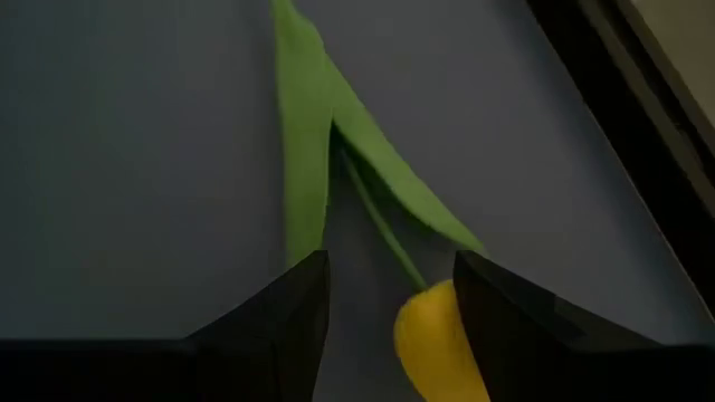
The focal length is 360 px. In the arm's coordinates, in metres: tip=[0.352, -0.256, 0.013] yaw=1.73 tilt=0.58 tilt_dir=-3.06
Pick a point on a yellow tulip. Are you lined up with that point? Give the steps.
Yellow tulip: pixel (434, 342)
Spot straight below the gripper: (391, 265)
Error right in the picture ≈ 0.009 m
Error up in the picture ≈ -0.021 m
Picture right, in the arm's axes = (cos(yaw), sin(yaw)) = (cos(1.73), sin(1.73)) = (-0.159, 0.987)
Picture up, in the arm's axes = (-sin(yaw), cos(yaw)) = (-0.987, -0.159)
Move = error right × picture right + error up × picture up = 0.009 × (-0.159, 0.987) + (-0.021) × (-0.987, -0.159) = (0.019, 0.012) m
Target = tip + move = (0.352, -0.256) + (0.019, 0.012) = (0.371, -0.244) m
Distance to move = √(0.019² + 0.012²) = 0.022 m
Lined up (within 0.02 m)? 0.022 ≥ 0.02, so no
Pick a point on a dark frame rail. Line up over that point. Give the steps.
Dark frame rail: pixel (626, 123)
Spot straight below the gripper: (391, 265)
Error right in the picture ≈ 0.089 m
Error up in the picture ≈ 0.052 m
Picture right, in the arm's axes = (cos(yaw), sin(yaw)) = (cos(1.73), sin(1.73)) = (-0.159, 0.987)
Picture up, in the arm's axes = (-sin(yaw), cos(yaw)) = (-0.987, -0.159)
Move = error right × picture right + error up × picture up = 0.089 × (-0.159, 0.987) + 0.052 × (-0.987, -0.159) = (-0.065, 0.080) m
Target = tip + move = (0.352, -0.256) + (-0.065, 0.080) = (0.287, -0.176) m
Distance to move = √((-0.065)² + 0.080²) = 0.103 m
Lined up to begin with (within 0.02 m)? 0.103 ≥ 0.02, so no
